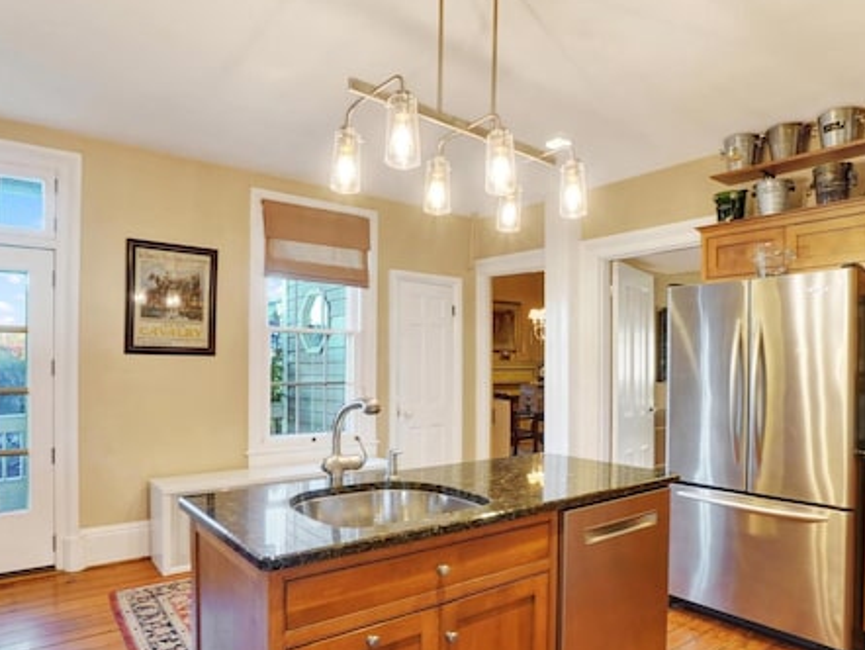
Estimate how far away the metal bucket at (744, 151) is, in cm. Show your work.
Opposite edges: (721, 151), (760, 151)
True size ≈ 22.7 cm
Size in pixels = 760 − 721 = 39 px
Focal length ≈ 600 px
Distance from the camera = focal length × true size / size in pixels = 600 × 22.7 / 39 = 349.2 cm
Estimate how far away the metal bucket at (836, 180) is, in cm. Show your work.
Opposite edges: (810, 183), (855, 183)
True size ≈ 23.3 cm
Size in pixels = 855 − 810 = 45 px
Distance from the camera = focal length × true size / size in pixels = 600 × 23.3 / 45 = 310.7 cm
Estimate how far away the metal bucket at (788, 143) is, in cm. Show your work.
Opposite edges: (765, 141), (809, 141)
True size ≈ 24.2 cm
Size in pixels = 809 − 765 = 44 px
Distance from the camera = focal length × true size / size in pixels = 600 × 24.2 / 44 = 330.0 cm
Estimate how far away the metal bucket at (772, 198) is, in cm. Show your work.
Opposite edges: (753, 190), (794, 190)
True size ≈ 22.5 cm
Size in pixels = 794 − 753 = 41 px
Distance from the camera = focal length × true size / size in pixels = 600 × 22.5 / 41 = 329.3 cm
